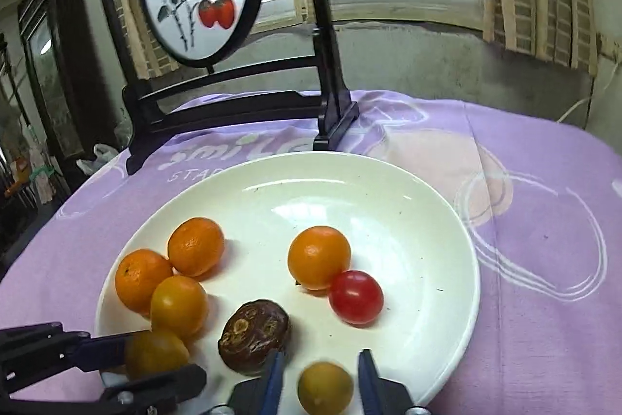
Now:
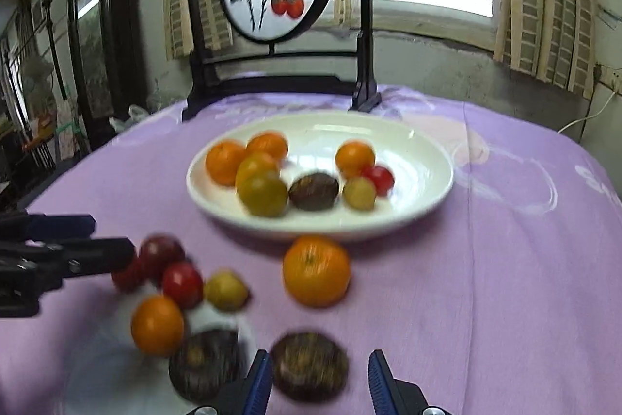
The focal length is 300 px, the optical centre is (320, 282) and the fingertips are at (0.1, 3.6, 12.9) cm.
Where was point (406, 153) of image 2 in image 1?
[401, 218]
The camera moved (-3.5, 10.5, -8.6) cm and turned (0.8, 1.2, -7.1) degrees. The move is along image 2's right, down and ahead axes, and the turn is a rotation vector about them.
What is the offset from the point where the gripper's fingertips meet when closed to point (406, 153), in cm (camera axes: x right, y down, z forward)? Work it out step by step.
Match in image 1: (401, 218)
Lens distortion: too large to triangulate
Depth by eye ≈ 30.2 cm
Right of the camera ≈ 9.6 cm
Down from the camera ≈ -14.4 cm
From the fingertips = (right, down, depth) − fingertips = (9.6, -14.4, 30.2) − (0.1, 3.6, 12.9) = (9.5, -18.0, 17.3) cm
Would the fingertips close on that exact spot? no
